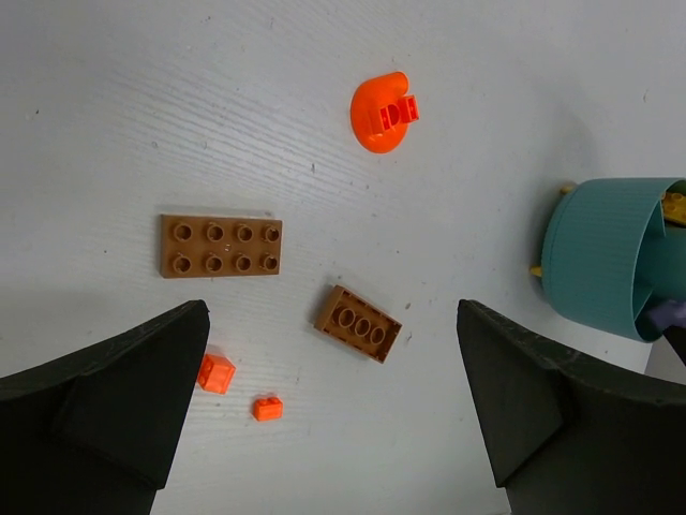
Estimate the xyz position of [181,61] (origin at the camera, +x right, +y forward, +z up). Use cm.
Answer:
(-8.0, 20.2, 9.8)

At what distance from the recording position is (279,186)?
0.797 ft

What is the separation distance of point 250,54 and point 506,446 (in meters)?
0.21

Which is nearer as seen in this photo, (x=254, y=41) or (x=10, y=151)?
(x=10, y=151)

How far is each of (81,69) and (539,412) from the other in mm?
214

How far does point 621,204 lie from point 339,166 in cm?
25.1

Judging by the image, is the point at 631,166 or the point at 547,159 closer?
the point at 547,159

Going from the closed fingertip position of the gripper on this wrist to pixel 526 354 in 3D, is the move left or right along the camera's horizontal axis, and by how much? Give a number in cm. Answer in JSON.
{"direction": "right", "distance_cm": 4.6}

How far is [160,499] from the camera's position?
0.23 m

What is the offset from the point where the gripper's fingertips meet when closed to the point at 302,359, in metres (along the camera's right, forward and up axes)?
(-0.022, 0.124, -0.046)

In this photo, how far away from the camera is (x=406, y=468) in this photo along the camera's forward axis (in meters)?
0.35

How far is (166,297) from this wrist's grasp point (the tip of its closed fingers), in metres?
0.11

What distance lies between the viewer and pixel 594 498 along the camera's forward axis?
73 mm

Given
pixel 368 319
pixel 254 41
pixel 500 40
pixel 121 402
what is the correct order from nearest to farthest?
pixel 121 402
pixel 254 41
pixel 368 319
pixel 500 40

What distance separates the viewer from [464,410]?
389 millimetres

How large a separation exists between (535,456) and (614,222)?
32.3 centimetres

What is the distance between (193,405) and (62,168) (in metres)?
0.14

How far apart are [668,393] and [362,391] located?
25.7cm

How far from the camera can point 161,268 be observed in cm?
20.9

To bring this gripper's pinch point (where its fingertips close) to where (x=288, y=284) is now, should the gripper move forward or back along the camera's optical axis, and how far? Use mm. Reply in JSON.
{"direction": "forward", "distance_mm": 108}

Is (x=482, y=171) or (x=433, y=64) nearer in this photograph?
(x=433, y=64)

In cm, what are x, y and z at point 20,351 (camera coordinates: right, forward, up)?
(-14.4, 18.4, -3.9)

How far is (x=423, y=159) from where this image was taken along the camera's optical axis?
12.03 inches

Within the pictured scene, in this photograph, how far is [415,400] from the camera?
1.134 ft

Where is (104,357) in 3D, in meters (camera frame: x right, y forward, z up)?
(-0.054, 0.092, -0.021)

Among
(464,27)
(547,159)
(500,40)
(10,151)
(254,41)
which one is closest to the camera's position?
(10,151)

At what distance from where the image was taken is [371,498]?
0.34 metres
